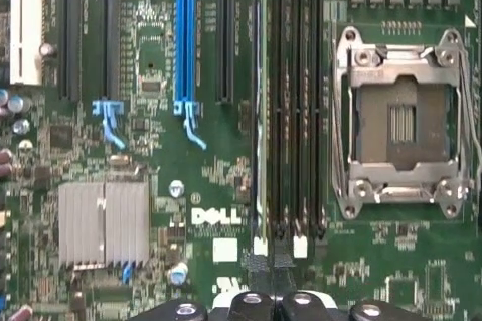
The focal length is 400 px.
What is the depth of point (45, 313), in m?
0.211
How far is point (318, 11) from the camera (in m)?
0.211
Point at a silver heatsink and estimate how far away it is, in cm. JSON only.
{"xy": [104, 222], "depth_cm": 20.6}
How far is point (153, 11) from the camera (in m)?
0.213
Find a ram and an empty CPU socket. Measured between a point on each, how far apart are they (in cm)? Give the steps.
Ram: pixel (260, 96), depth ≈ 20.0 cm
Empty CPU socket: pixel (400, 120), depth ≈ 21.4 cm
Difference in the image plane ≈ 7.7 cm
Depth difference = 21.4 − 20.0 = 1.4 cm
Distance = √(difference in the image plane² + depth difference²) = √(7.7² + 1.4²) = 7.8 cm
